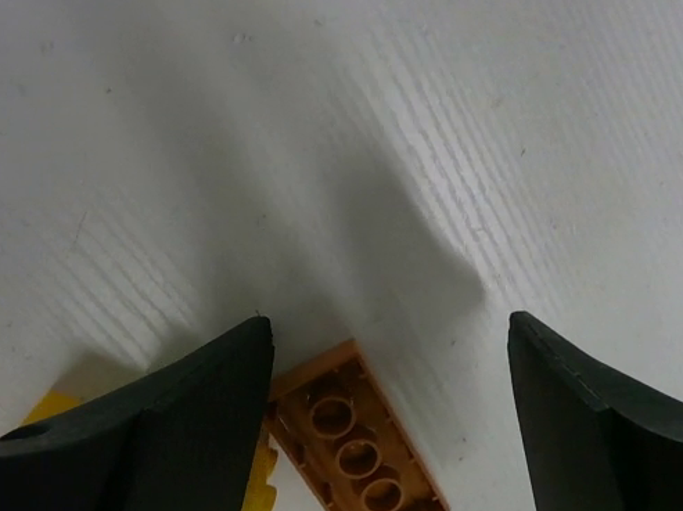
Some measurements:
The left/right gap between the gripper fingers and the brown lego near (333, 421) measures 1.6 cm left.
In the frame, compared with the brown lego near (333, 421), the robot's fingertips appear higher.
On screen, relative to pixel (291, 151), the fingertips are lower.
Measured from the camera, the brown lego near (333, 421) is 15.5 cm away.
